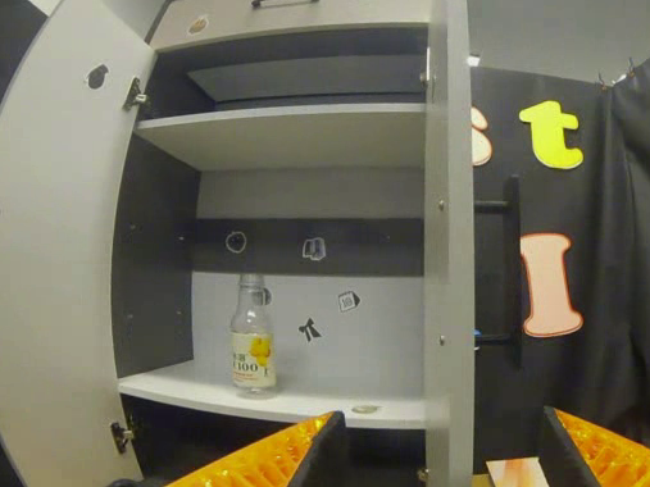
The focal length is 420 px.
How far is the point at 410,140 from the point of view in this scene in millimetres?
643

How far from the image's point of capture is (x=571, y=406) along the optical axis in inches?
35.20

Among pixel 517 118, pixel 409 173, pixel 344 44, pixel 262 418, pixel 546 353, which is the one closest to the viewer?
pixel 262 418

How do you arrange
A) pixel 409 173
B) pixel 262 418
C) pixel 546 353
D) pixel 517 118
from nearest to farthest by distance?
pixel 262 418 → pixel 409 173 → pixel 546 353 → pixel 517 118

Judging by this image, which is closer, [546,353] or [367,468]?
[367,468]

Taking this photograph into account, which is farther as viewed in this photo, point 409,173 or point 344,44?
point 409,173

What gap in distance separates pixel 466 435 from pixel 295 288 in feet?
2.02

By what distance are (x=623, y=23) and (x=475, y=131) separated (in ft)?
2.49

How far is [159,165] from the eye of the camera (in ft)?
2.39

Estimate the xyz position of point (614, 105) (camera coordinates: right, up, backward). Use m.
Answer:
(0.935, 0.544, -1.044)

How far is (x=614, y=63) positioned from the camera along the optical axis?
1.12m

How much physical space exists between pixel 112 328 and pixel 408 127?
0.58 m

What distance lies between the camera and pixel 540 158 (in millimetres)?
1072

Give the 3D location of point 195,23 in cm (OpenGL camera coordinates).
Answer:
(-26.4, 43.1, -61.4)

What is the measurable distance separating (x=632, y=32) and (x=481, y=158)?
85.3cm

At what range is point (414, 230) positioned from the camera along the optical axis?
30.59 inches

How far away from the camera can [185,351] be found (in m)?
0.81

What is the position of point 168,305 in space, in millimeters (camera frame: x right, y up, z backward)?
(-316, -134, -764)

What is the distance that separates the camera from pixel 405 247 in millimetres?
778

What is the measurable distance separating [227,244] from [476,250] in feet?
1.99

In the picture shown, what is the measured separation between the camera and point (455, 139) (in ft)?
0.80

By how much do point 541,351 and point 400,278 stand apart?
50.8 centimetres
